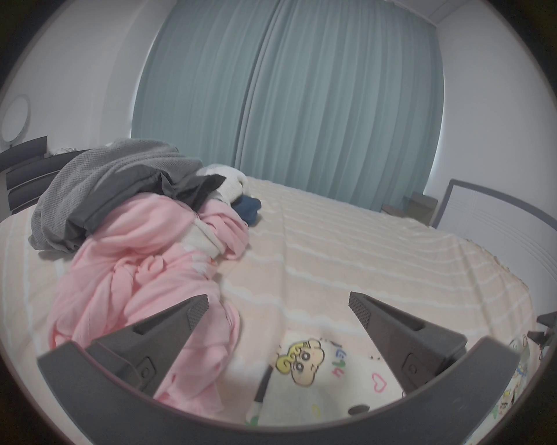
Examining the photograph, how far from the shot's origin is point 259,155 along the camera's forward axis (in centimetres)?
117.2

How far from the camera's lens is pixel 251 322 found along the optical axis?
13.3cm

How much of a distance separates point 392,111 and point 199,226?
5.045ft

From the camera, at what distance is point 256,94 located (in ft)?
3.200

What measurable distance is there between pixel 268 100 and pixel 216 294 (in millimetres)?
1350

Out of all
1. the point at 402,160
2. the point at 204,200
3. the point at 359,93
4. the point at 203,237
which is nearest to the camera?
the point at 203,237

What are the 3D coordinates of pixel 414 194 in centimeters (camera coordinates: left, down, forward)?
(-130.4, -26.5, 110.6)

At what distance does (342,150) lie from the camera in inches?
41.76

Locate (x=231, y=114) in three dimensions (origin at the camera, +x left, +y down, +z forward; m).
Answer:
(0.393, -0.905, 1.059)

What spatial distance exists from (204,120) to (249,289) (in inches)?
59.26

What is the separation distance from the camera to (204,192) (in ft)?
0.660

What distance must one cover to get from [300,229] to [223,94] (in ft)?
4.516

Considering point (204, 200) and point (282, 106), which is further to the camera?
point (282, 106)

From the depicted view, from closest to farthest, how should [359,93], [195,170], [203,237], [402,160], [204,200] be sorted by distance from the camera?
[203,237] → [204,200] → [195,170] → [359,93] → [402,160]

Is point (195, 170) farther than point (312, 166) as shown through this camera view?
No

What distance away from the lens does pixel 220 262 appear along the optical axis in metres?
0.206

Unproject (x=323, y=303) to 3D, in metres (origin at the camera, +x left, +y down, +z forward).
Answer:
(-0.060, 0.108, 0.180)

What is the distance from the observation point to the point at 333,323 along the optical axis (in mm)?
151

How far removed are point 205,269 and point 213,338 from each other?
0.228 ft

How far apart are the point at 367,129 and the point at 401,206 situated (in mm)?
812

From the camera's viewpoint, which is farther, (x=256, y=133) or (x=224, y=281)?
(x=256, y=133)

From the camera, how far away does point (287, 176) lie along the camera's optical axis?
120.1cm

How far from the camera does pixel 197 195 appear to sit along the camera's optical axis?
7.52 inches
